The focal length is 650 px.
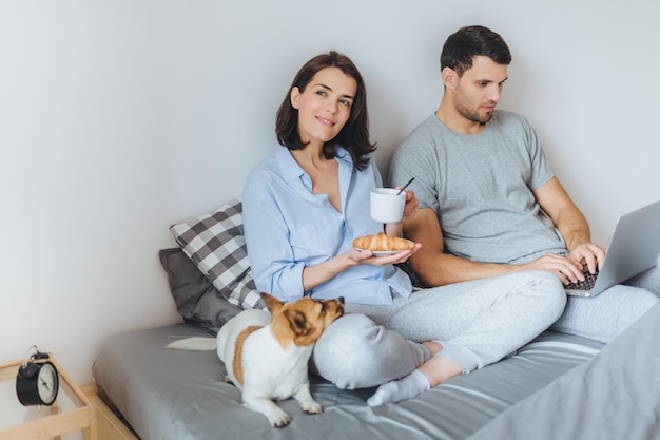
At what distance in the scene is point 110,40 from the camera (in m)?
1.62

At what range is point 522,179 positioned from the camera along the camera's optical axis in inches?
87.0

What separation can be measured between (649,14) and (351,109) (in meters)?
1.63

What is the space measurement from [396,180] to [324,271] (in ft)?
1.99

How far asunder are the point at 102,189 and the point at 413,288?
2.96 feet

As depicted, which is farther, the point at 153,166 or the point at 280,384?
the point at 153,166

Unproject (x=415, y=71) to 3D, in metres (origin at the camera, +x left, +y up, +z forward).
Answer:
(-0.30, 0.52, 2.31)

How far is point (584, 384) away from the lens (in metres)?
1.25

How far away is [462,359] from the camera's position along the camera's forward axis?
1522mm

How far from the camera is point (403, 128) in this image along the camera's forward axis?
2309mm

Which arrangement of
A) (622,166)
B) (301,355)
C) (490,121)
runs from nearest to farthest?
1. (301,355)
2. (490,121)
3. (622,166)

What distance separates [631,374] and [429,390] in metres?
0.41

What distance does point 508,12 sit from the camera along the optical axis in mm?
2490

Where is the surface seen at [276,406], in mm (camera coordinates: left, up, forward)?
(106, -373, 1307)

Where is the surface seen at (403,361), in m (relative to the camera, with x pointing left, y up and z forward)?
(-0.16, -0.31, 1.45)

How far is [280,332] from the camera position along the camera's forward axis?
1.29 meters

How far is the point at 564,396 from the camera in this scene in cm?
120

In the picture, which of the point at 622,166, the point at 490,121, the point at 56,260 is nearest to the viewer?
the point at 56,260

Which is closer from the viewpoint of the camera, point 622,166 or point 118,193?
point 118,193

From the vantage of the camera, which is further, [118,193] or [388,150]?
[388,150]

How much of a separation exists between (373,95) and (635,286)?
39.6 inches

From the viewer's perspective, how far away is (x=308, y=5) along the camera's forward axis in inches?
78.0

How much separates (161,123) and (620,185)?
206 centimetres
